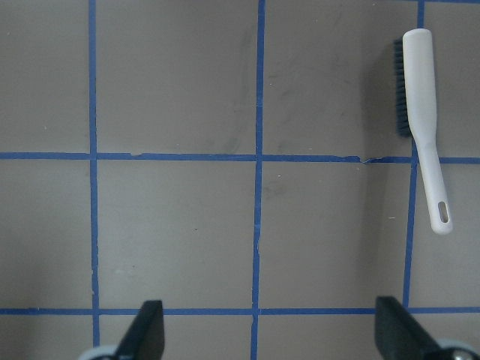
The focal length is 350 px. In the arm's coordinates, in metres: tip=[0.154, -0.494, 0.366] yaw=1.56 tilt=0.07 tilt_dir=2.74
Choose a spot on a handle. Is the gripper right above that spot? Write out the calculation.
Handle: at (439, 208)
Going straight down, the gripper lands at: (243, 212)
Gap right in the image ≈ 0.257 m
Gap up in the image ≈ 0.010 m
Image right, in the arm's axes = (cos(yaw), sin(yaw)) = (cos(1.56), sin(1.56)) = (0.011, 1.000)
Image up, in the arm's axes = (-sin(yaw), cos(yaw)) = (-1.000, 0.011)
Move = gap right × image right + gap up × image up = 0.257 × (0.011, 1.000) + 0.010 × (-1.000, 0.011) = (-0.007, 0.257) m
New position = tip + move = (0.154, -0.494) + (-0.007, 0.257) = (0.147, -0.237) m
Length of the move = √((-0.007)² + 0.257²) = 0.257 m
Lined up (within 0.02 m)? 0.257 ≥ 0.02, so no
